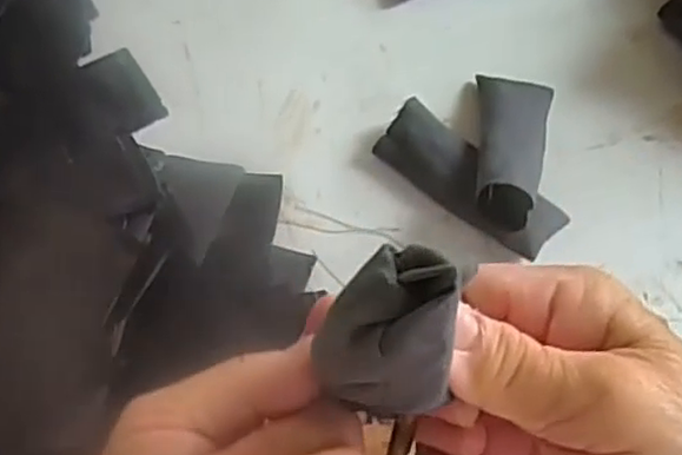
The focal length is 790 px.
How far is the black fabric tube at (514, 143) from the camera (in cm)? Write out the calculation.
Opposite edges: (521, 81), (499, 226)
Physical size ≈ 7.7 cm
Size in the image = √((521 - 499)² + (226 - 81)²) = 147 px
Depth = focal length × physical size / size in the image = 790 × 7.7 / 147 = 41.4 cm
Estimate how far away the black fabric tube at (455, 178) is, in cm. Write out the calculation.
Opposite edges: (390, 123), (545, 242)
Physical size ≈ 10.2 cm
Size in the image = √((545 - 390)² + (242 - 123)²) = 195 px
Depth = focal length × physical size / size in the image = 790 × 10.2 / 195 = 41.3 cm
